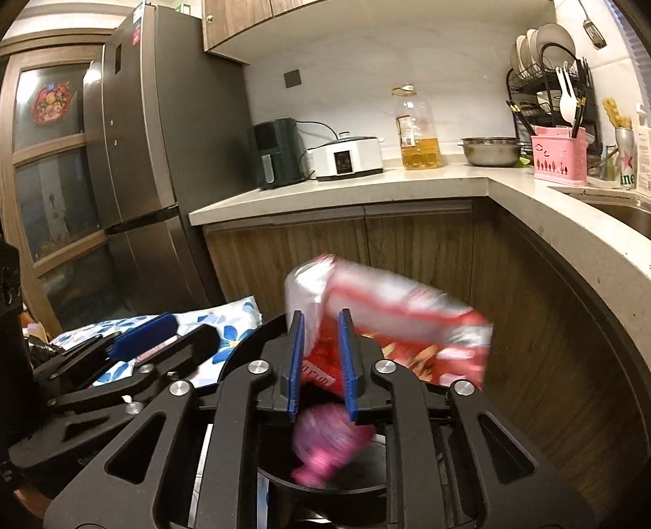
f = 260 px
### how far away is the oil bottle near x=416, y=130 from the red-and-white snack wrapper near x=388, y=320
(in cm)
Best guess: 90cm.

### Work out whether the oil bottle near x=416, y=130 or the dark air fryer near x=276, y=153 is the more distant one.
The dark air fryer, I'd say.

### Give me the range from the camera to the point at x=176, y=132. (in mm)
About 755mm from the camera.

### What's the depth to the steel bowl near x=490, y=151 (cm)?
Somewhere near 72cm.

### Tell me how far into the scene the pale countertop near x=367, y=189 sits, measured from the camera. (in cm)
Somewhere near 63cm.

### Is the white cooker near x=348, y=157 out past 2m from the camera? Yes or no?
No

